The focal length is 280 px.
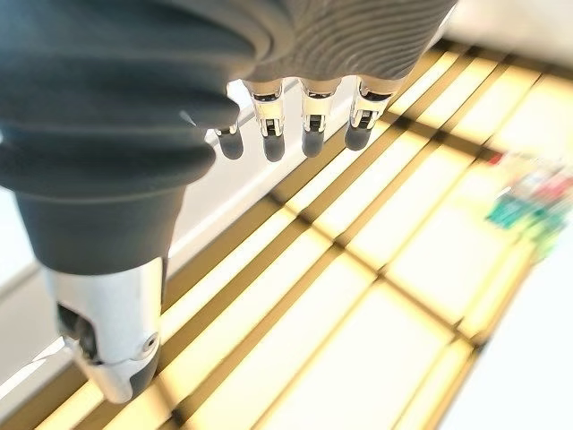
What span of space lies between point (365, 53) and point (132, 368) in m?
0.110

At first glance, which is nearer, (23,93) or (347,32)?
(23,93)

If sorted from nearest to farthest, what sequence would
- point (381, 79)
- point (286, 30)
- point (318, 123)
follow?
point (286, 30) < point (381, 79) < point (318, 123)

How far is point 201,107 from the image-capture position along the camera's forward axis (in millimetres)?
60

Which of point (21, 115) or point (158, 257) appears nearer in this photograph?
point (21, 115)

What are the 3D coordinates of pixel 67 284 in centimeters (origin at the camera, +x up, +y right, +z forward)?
(-1.2, -4.6, 6.3)

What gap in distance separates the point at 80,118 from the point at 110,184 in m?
0.012

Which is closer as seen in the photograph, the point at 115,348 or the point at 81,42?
the point at 81,42

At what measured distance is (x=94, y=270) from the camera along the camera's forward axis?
6.2 centimetres

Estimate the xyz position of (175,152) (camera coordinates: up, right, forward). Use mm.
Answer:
(16, -21, 60)

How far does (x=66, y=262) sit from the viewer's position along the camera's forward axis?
0.200 feet

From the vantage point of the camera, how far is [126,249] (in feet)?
0.207

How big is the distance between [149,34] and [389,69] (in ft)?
0.241

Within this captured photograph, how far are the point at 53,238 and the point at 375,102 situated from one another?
0.426ft

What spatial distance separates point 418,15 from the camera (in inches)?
2.89

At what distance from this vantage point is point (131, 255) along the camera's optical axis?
2.52 inches

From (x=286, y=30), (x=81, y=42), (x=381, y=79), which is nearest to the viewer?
(x=81, y=42)

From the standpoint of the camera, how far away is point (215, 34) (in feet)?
0.172

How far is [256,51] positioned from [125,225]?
1.88 inches

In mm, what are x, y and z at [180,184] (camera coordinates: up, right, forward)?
(10, -21, 63)

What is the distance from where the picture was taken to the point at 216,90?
6.1 cm

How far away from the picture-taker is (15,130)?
0.050 meters
